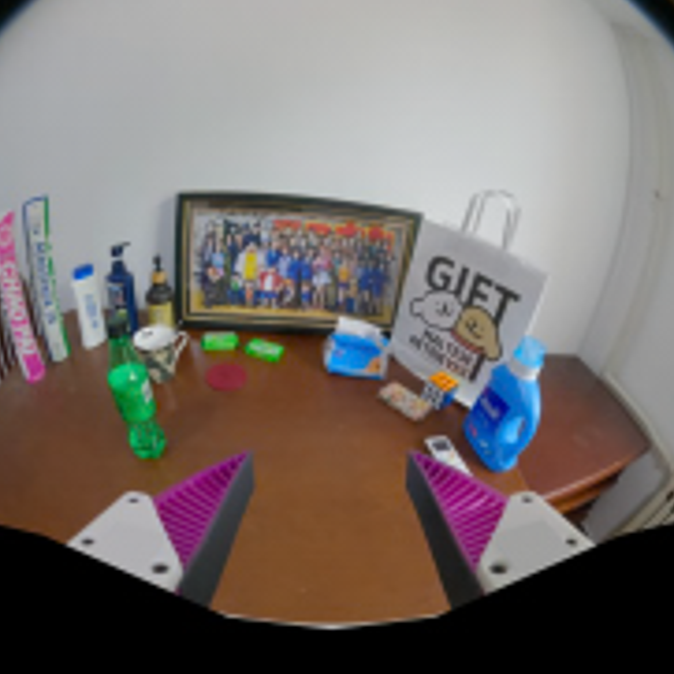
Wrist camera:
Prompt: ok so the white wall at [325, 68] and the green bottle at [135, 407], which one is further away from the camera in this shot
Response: white wall

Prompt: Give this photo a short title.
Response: Gripper Facing a Cluttered Desk

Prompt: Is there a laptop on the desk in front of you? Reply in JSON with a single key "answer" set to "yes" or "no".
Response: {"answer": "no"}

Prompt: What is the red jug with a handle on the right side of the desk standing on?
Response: The jug is blue; it's on the brown desk.

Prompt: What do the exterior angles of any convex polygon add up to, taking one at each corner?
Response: They always add up to 360 degrees.

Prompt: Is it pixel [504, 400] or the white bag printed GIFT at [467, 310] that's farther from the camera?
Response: white bag printed GIFT at [467, 310]

